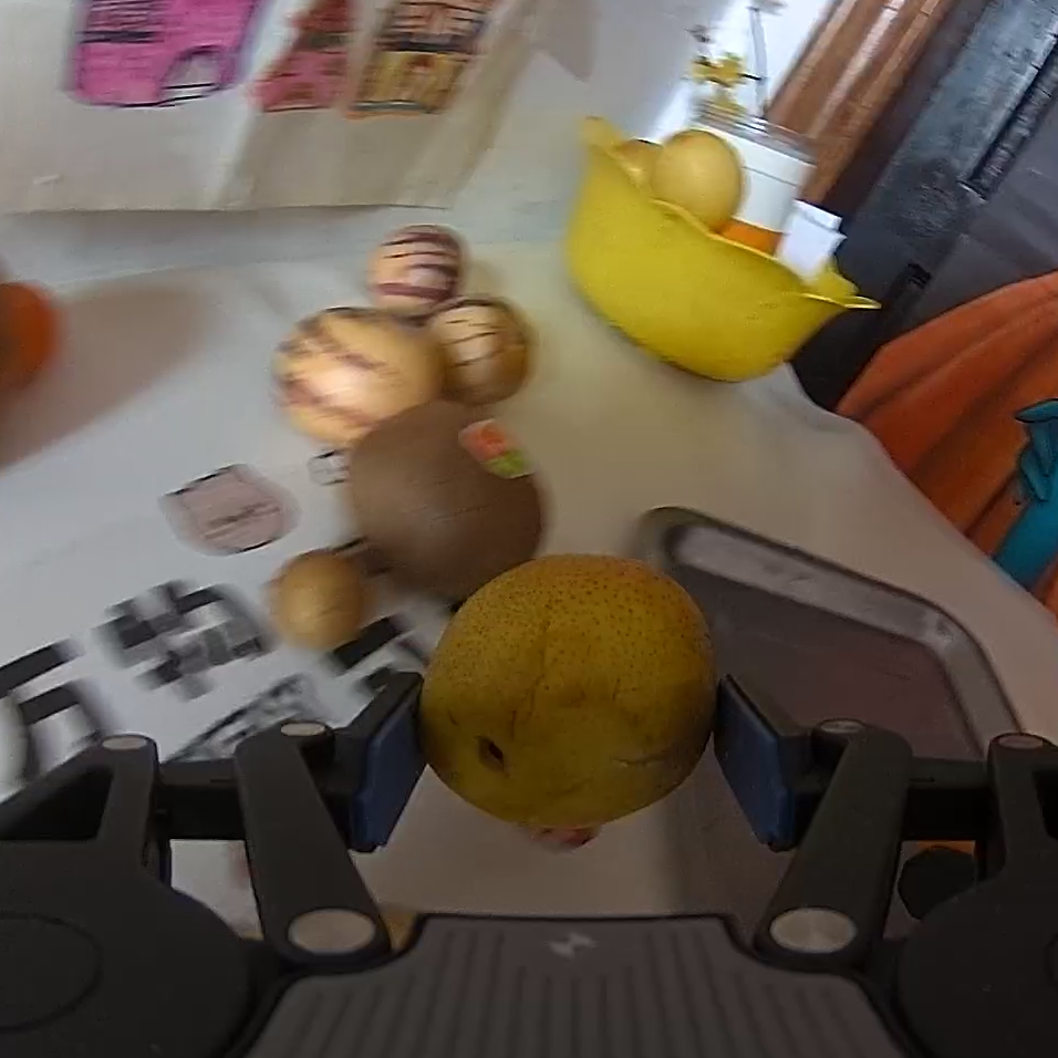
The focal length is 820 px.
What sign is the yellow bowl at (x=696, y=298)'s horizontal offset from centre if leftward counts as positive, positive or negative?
negative

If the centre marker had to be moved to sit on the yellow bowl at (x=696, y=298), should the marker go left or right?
right

